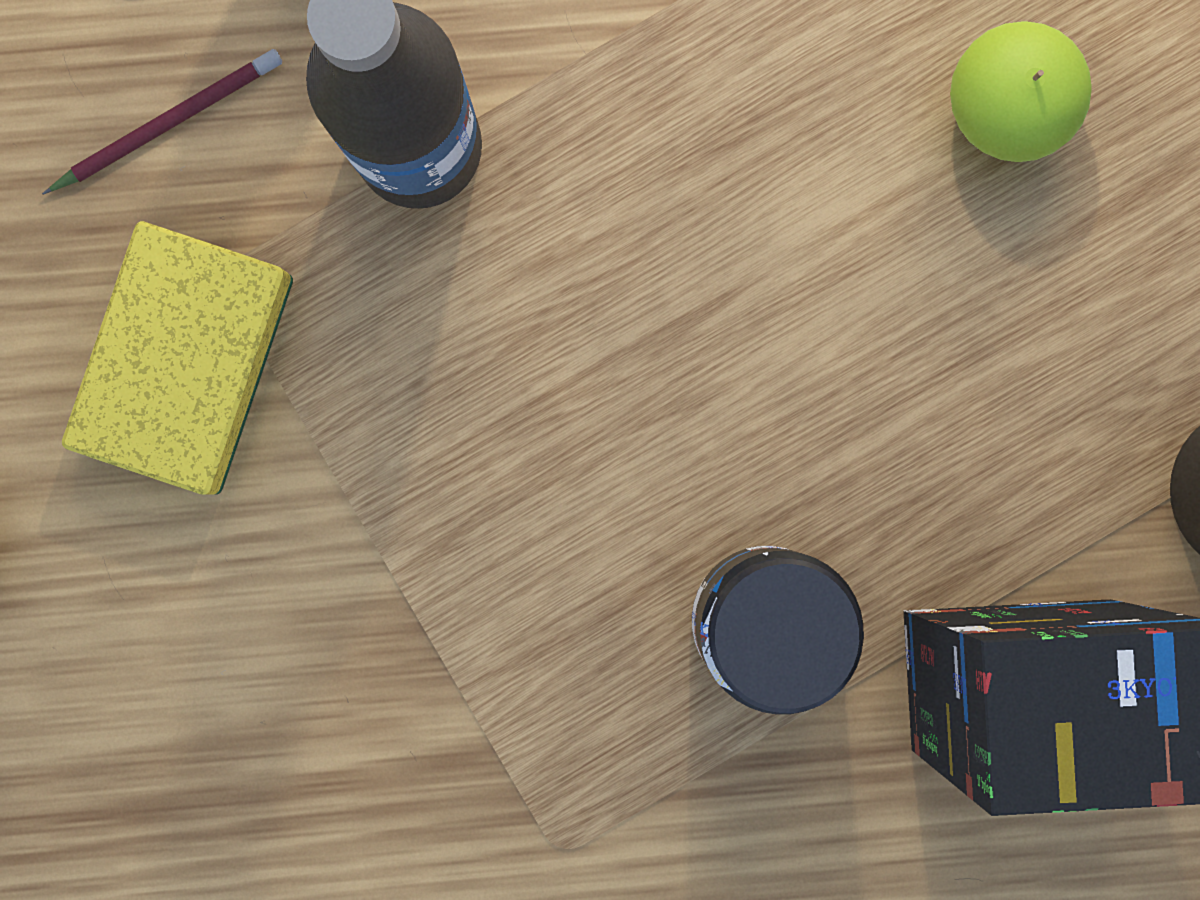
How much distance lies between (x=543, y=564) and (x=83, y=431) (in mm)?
215

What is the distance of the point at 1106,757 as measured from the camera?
2.230 feet

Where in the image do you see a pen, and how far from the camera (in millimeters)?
(168,120), 855 millimeters

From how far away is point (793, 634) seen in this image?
2.479 ft

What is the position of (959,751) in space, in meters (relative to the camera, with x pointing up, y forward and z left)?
(-0.120, 0.736, -0.143)

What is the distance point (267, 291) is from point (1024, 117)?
34.3 centimetres

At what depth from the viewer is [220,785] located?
85.6 cm

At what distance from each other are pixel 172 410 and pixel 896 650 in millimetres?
347

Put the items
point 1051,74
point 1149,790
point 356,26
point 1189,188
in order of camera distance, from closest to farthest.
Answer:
1. point 356,26
2. point 1149,790
3. point 1051,74
4. point 1189,188

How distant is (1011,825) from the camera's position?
2.806 feet

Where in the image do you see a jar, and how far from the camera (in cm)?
(777, 629), 75.6 cm

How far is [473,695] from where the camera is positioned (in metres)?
0.855

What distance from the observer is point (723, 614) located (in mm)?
756

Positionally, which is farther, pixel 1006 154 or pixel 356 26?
pixel 1006 154

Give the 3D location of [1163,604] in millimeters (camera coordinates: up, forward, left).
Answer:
(-72, 858, -261)

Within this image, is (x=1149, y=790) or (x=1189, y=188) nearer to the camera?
(x=1149, y=790)

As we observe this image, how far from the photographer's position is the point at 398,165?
74.8cm

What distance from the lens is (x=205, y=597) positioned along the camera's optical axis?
858 mm

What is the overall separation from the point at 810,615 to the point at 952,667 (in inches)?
2.37
